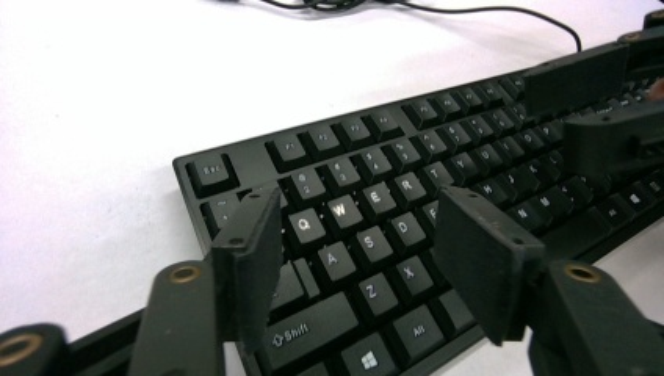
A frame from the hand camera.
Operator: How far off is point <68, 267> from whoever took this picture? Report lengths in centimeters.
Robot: Approximately 13.9 cm
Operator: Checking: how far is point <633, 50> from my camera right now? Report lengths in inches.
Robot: Approximately 6.0 in
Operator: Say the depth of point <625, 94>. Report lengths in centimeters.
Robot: Approximately 25.2 cm
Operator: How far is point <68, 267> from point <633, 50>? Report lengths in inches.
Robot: Approximately 10.3 in
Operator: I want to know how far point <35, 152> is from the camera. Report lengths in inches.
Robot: Approximately 6.4 in
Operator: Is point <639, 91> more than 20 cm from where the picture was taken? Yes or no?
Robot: Yes
